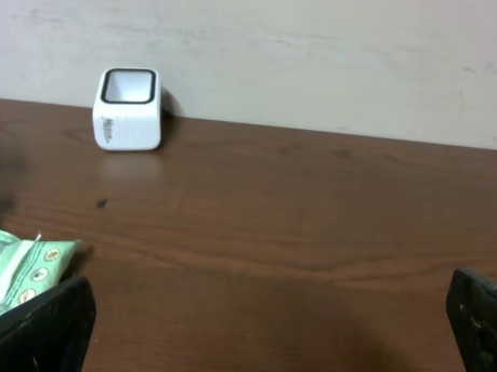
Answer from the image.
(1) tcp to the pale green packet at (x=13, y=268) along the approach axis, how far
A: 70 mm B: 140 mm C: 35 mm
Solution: B: 140 mm
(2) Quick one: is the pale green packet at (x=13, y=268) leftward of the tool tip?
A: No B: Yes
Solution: B: Yes
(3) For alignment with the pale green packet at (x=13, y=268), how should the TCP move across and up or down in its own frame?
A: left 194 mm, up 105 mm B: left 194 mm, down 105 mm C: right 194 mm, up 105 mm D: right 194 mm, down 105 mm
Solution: B: left 194 mm, down 105 mm
